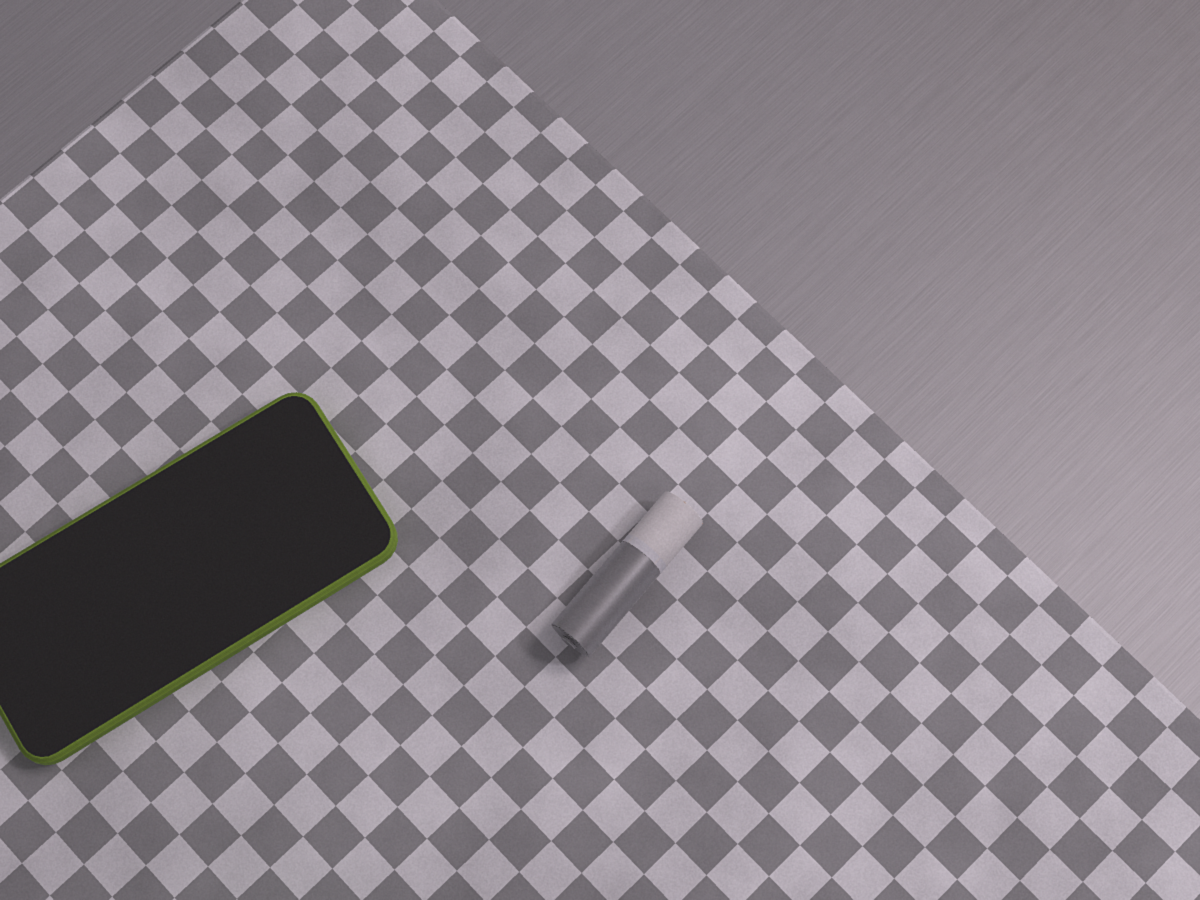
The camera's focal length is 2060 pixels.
[request] Distance of the phone at pixel column 181, row 575 from the lens? (in cm) Answer in JSON.
[reply] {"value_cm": 75.2}
[request] In terms of depth, which comes first from the camera: the surface at column 1179, row 224 or the battery at pixel column 627, row 574? Answer in JSON.
[reply] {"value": "battery at pixel column 627, row 574"}
[request] Is the surface at column 704, row 217 further away from the camera than the surface at column 245, row 490? Answer in JSON.
[reply] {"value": true}
[request] What distance separates the surface at column 644, row 519 from the camera? (in cm) Answer in JSON.
[reply] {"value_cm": 75.0}
[request] What distance is the surface at column 1106, row 853 from the camera at? (in cm) Answer in JSON.
[reply] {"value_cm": 72.7}
[request] What distance separates the surface at column 84, row 659 from the camera? (in cm) Answer in JSON.
[reply] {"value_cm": 74.3}
[request] Compute the norm of the vector from the phone at pixel column 181, row 575 to the battery at pixel column 627, row 574. (in cm) Answer in JSON.
[reply] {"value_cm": 16.3}
